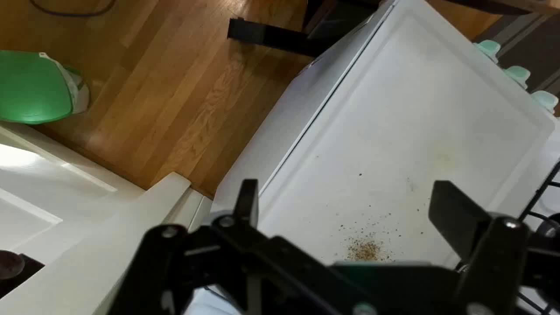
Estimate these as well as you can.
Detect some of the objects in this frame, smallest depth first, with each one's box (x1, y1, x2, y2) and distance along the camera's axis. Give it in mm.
- brown crumb pile: [346, 238, 389, 262]; 421 mm
- white door: [0, 134, 113, 264]; 790 mm
- green trash can: [0, 50, 89, 124]; 1048 mm
- black metal stand: [228, 19, 339, 57]; 1269 mm

